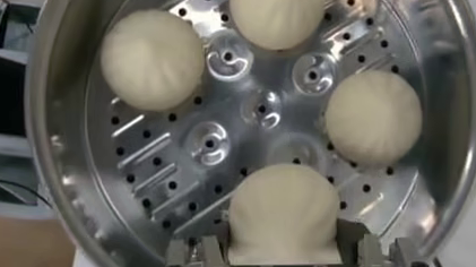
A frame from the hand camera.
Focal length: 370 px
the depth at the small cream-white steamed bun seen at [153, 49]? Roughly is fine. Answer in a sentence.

Looking through the camera, the small cream-white steamed bun seen at [153, 49] is about 10in away.

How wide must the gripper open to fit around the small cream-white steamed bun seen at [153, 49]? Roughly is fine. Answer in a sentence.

For the small cream-white steamed bun seen at [153, 49], the width is 3in.

